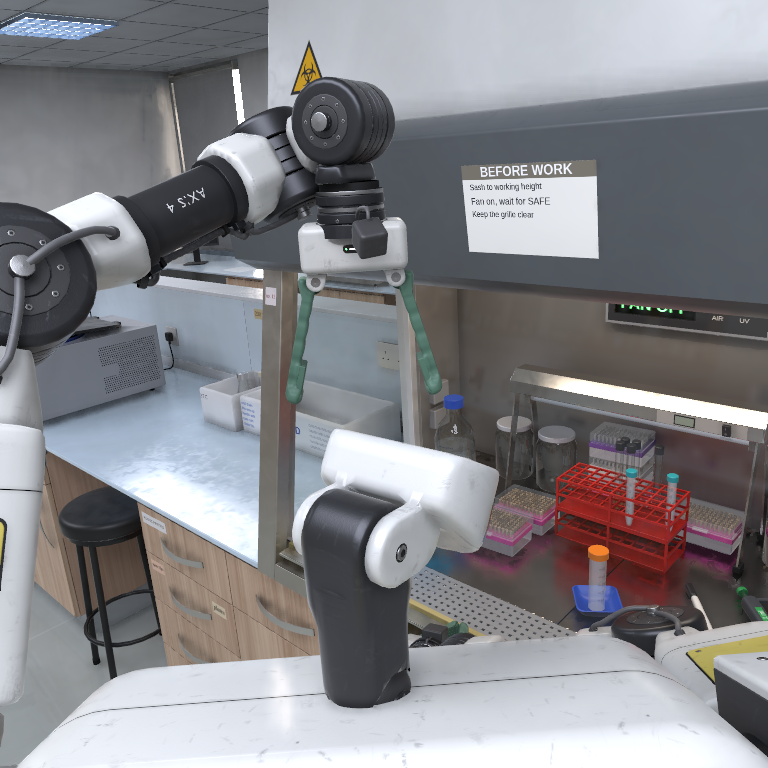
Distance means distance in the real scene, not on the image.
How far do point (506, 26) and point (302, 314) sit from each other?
0.615 metres

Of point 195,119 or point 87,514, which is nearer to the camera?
point 87,514

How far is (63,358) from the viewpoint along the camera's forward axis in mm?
2596

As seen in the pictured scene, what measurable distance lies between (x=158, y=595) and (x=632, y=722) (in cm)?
200.3

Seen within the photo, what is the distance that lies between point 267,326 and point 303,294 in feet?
2.653

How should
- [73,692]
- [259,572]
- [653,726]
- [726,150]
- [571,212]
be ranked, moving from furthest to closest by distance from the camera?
[73,692]
[259,572]
[571,212]
[726,150]
[653,726]

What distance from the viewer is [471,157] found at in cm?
94.9

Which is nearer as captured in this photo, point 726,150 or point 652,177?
point 726,150

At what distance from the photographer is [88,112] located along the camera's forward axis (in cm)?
655.2

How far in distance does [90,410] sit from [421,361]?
235.4 centimetres

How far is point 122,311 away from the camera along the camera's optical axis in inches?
137.02

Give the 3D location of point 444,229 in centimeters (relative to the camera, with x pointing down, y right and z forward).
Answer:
(-22.7, 8.9, 102.7)

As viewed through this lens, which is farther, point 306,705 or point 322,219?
point 322,219

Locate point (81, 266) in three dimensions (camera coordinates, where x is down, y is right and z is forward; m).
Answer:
(-0.083, -0.213, 0.493)

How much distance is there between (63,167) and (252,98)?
187.9 cm

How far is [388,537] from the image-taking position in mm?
340

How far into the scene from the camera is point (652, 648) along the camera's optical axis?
29.51 inches

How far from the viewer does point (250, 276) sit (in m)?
5.751

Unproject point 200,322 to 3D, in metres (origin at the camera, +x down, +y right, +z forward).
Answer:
(-0.264, -0.788, 3.010)

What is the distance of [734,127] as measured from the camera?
722 mm

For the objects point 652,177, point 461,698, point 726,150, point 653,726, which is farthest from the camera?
point 652,177

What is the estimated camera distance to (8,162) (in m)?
6.129

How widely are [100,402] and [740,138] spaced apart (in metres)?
2.511
